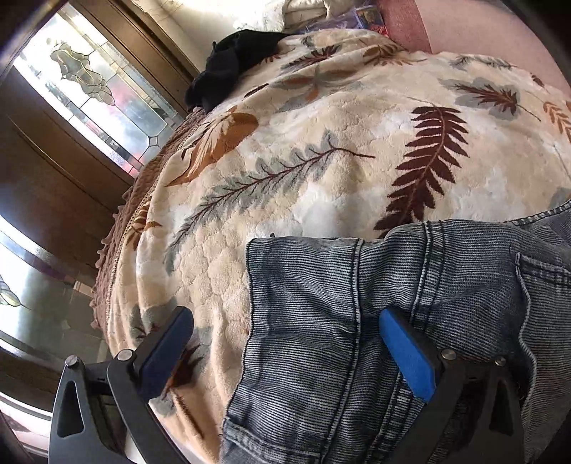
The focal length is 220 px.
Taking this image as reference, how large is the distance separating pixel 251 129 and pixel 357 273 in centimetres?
23.6

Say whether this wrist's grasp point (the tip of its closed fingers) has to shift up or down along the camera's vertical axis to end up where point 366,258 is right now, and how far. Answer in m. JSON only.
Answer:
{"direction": "up", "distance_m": 0.029}

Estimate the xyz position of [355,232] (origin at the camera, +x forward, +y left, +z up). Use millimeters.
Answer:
(137, -46, 8)

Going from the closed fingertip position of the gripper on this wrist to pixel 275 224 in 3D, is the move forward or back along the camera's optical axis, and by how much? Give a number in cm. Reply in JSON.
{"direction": "forward", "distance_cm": 3.9}

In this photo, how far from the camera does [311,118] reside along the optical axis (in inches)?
8.24

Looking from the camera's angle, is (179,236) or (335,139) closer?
(335,139)

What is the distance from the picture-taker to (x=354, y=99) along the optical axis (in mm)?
196

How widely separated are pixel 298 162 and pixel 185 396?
222 millimetres

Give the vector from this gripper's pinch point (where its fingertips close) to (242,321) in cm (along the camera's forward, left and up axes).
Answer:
(1.1, 2.8, -1.7)

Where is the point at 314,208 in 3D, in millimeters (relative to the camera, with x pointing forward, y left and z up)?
(158, -21, 27)

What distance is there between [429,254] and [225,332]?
135 millimetres

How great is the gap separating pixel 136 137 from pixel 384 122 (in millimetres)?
901

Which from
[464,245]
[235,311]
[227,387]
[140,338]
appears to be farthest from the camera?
[140,338]

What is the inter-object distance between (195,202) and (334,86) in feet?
0.81

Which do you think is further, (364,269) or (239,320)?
(239,320)

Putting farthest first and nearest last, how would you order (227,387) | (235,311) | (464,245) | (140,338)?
(140,338) > (235,311) > (227,387) > (464,245)

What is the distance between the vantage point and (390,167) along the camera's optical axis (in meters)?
0.15

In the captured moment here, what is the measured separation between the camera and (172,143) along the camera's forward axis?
1.362 feet

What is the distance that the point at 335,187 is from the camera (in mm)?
158

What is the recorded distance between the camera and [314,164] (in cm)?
18.1

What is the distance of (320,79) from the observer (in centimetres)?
26.0

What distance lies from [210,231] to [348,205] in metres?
0.13

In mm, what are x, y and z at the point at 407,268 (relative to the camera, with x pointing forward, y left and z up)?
(87, -55, -11)

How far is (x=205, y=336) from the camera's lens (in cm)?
14.8

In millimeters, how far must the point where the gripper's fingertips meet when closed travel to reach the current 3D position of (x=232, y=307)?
43

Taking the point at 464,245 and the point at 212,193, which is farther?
the point at 212,193

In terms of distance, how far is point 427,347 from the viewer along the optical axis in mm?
66
